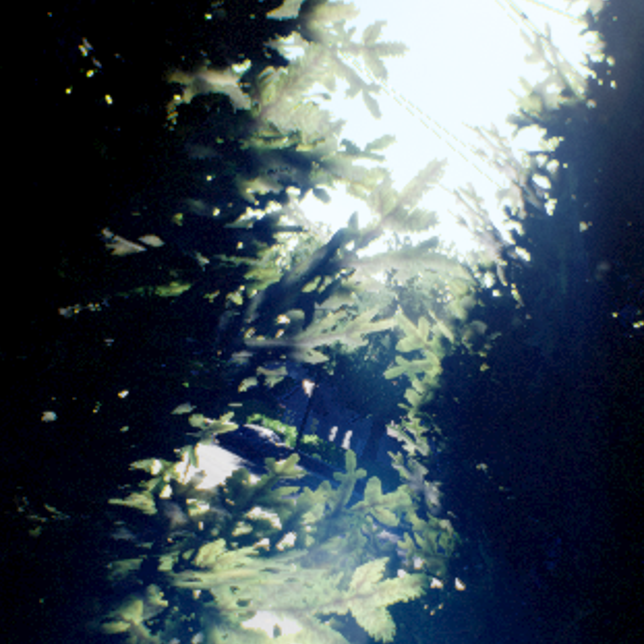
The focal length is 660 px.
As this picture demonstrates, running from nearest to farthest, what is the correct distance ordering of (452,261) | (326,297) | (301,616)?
(326,297) → (301,616) → (452,261)

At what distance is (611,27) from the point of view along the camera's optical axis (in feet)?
23.5

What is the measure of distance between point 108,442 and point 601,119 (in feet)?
18.5

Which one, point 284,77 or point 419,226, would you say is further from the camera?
point 419,226

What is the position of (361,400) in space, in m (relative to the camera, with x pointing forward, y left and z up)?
(35.10, -2.16, -4.38)

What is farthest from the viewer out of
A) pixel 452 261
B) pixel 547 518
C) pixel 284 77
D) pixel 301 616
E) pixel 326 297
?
pixel 547 518

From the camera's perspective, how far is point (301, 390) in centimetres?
5764

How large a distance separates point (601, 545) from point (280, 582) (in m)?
4.29

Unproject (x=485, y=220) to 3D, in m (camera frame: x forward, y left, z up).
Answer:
(7.73, -1.89, 1.10)

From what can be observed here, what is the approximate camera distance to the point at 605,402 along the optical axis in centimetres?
610

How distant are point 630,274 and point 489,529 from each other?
304cm

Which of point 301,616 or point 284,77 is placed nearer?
point 284,77

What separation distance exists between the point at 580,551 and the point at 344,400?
30449mm

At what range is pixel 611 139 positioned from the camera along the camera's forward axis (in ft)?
21.0

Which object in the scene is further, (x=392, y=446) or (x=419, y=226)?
(x=392, y=446)

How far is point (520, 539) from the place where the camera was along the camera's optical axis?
6489mm

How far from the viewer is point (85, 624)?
3252 mm

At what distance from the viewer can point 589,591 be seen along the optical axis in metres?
5.95

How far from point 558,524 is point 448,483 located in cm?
117

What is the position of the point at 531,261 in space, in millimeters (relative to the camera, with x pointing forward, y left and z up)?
(7660, -2423, 645)

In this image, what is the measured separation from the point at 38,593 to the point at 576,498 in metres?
4.53

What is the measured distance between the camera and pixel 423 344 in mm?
7832

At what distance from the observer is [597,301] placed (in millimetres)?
6419
